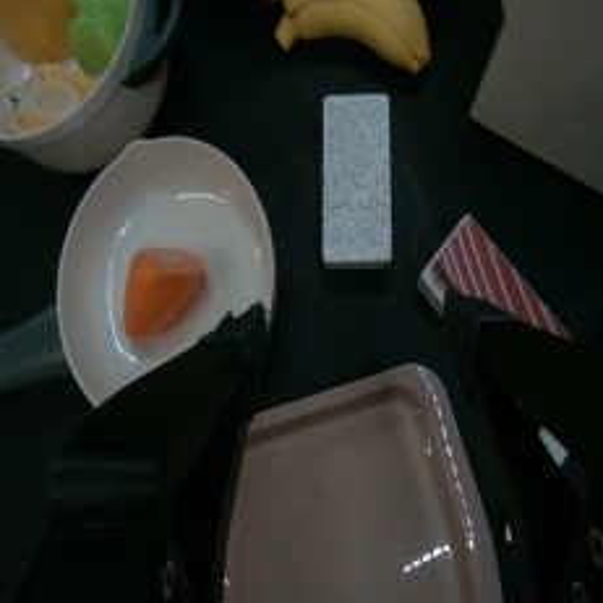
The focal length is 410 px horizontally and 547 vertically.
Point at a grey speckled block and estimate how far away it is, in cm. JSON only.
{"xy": [356, 178], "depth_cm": 19.7}
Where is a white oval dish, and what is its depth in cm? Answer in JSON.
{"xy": [225, 199], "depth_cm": 20.5}
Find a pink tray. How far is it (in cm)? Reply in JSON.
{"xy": [364, 497], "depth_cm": 18.6}
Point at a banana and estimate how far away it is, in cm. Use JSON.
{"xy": [356, 6], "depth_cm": 20.0}
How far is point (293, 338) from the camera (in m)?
0.200
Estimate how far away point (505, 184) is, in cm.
21.0
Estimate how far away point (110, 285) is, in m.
0.202
